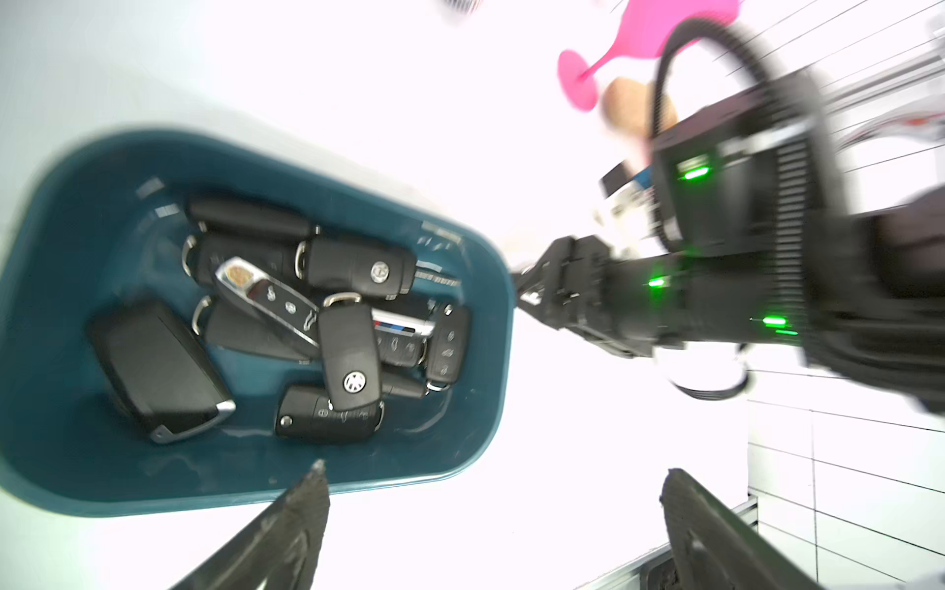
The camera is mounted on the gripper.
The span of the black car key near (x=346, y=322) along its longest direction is 6.9 cm.
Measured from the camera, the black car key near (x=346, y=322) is 20.4 cm away.
